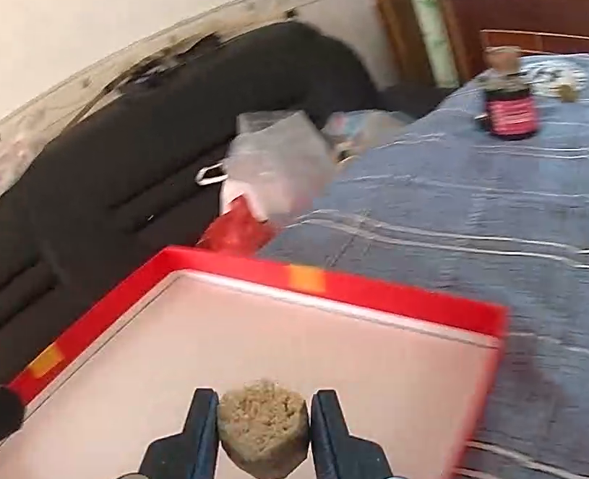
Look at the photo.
camera range to the spot at pixel (x=426, y=69):
148 centimeters
farther from viewpoint the spot at pixel (x=524, y=218) vs the spot at pixel (x=22, y=157):
the spot at pixel (x=22, y=157)
lens-to-spot at pixel (x=489, y=98) distance:
40 centimeters
the spot at pixel (x=249, y=193) depth estimate:
80 centimeters
